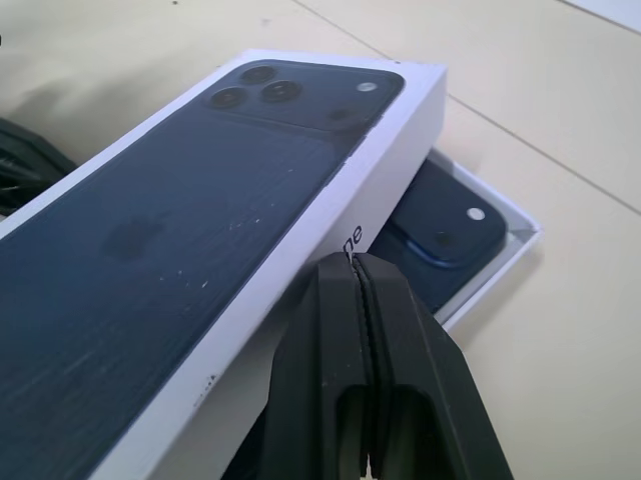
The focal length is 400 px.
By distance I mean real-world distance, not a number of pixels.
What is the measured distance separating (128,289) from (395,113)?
0.090 m

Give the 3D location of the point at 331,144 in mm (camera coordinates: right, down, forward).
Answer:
(4, -28, 116)

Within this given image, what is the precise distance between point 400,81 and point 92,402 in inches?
5.01

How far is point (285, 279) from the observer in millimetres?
85

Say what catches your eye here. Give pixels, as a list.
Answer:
- shallow white cardboard box (501, 261)

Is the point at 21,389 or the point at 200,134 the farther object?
the point at 200,134

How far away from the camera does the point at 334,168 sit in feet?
0.354

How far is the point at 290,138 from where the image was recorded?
0.400 feet

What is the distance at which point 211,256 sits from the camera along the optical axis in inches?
3.69

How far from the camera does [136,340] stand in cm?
8.2

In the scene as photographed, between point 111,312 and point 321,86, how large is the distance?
4.08 inches

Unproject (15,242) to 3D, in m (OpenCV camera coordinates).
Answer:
(-0.088, 0.001, 0.114)

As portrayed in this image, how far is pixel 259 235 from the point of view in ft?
0.312

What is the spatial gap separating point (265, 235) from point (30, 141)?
0.568 feet

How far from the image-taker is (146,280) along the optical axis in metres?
0.092

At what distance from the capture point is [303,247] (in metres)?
0.090

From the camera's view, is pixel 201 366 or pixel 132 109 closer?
pixel 201 366
